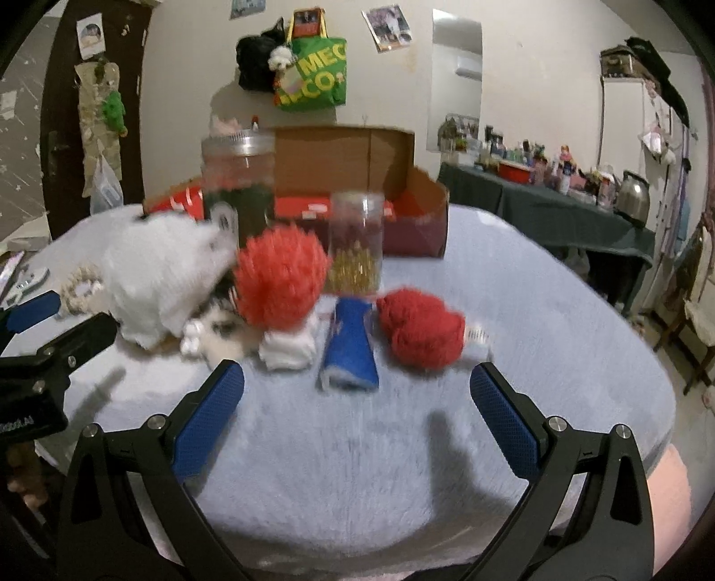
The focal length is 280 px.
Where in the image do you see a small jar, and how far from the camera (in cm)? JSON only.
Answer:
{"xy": [356, 242], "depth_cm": 20.2}

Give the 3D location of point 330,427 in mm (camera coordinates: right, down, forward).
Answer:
(-12, 70, 123)

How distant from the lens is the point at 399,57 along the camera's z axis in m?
1.056

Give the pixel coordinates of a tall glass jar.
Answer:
(236, 183)

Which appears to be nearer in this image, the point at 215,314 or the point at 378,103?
the point at 215,314

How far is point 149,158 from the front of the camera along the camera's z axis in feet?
4.141

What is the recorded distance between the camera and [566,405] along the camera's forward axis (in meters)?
0.124

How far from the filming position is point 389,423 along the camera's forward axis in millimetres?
126

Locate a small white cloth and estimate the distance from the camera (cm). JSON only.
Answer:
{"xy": [288, 351], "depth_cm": 14.4}

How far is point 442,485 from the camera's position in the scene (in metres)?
0.094

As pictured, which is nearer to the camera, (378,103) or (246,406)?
(246,406)

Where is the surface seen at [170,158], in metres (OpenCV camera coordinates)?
(-1.132, -0.772, 1.283)

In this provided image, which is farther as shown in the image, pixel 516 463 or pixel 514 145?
pixel 514 145

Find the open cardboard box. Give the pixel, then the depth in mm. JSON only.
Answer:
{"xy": [389, 165], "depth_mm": 474}

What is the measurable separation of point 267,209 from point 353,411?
0.147 m

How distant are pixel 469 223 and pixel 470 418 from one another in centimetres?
38.0

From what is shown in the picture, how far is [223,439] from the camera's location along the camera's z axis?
0.109 metres

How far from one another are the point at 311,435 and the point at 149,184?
195.1cm

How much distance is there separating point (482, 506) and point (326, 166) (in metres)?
0.521

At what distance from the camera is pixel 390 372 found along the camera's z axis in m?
0.156

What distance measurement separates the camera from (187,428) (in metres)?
0.063
